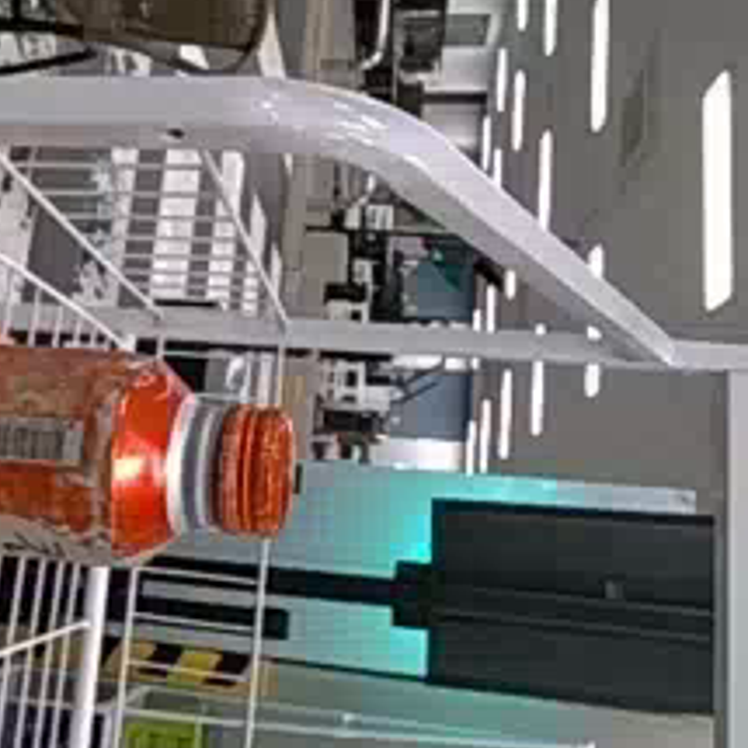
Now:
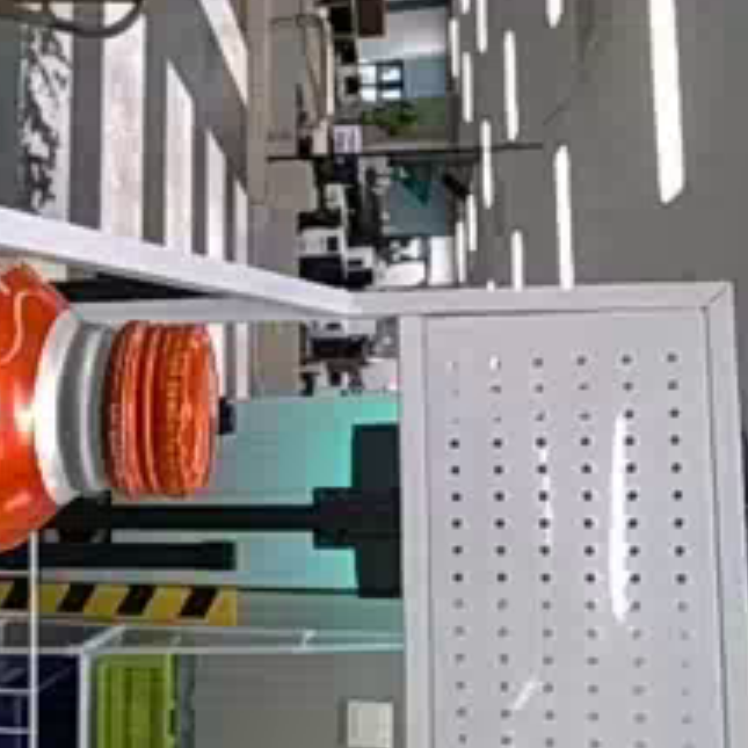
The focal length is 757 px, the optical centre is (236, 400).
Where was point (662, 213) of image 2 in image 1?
[705, 320]
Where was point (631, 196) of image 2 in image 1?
[672, 300]
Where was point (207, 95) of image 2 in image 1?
[257, 161]
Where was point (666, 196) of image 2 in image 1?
[710, 304]
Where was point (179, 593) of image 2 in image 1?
[208, 658]
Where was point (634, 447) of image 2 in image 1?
out of view
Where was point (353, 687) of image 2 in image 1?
out of view
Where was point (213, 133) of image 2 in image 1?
[259, 195]
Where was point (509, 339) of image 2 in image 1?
out of view
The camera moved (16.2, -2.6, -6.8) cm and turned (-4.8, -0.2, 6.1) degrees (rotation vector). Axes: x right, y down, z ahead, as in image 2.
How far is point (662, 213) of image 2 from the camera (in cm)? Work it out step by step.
In image 1: (705, 320)
Lens distortion: small
With the camera's turn undone = (705, 320) rotated by (4.8, 0.2, -6.1) degrees = (701, 204)
Parallax in x = 701 − 662 = 39 px
Pixels from centre = 701 − 236 = 465 px
Depth = (focal length × move right − pixels from centre × move ahead) ÷ parallax = (757 × 16.2 − 465 × (-6.8)) ÷ 39 = (12263.4 − (-3162)) ÷ 39 = 15425.4 ÷ 39 = 395.5 cm
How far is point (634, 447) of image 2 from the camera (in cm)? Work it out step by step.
In image 1: out of view, so can't triangulate
Depth by eye ≈ 44.0 cm
